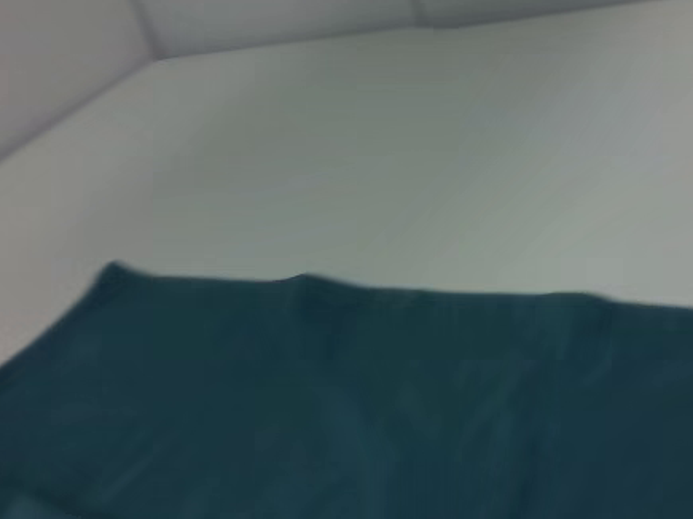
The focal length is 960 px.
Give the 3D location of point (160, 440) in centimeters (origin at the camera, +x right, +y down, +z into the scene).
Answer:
(-10.0, 9.7, 52.3)

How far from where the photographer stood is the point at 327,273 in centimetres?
63.0

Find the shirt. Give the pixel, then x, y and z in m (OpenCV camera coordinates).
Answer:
(403, 440), at (0.027, 0.086, 0.462)

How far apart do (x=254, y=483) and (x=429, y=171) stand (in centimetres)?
32.4

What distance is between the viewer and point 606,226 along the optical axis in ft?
1.884

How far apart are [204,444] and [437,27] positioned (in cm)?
65.0

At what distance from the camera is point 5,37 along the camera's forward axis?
1095 millimetres

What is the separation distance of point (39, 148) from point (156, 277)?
0.458 meters

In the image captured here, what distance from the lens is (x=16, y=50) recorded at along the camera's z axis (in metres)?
1.108

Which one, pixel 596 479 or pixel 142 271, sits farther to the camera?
pixel 142 271

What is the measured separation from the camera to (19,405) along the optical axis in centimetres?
60.4

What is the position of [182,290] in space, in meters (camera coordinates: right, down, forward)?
(-0.113, 0.021, 0.669)

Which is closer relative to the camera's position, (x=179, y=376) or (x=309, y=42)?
(x=179, y=376)

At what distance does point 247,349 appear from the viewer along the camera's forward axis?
1.893ft

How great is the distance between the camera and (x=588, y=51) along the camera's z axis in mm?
835

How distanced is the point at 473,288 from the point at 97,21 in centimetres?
80.8

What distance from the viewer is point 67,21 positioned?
1.164 m

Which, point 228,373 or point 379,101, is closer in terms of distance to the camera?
point 228,373
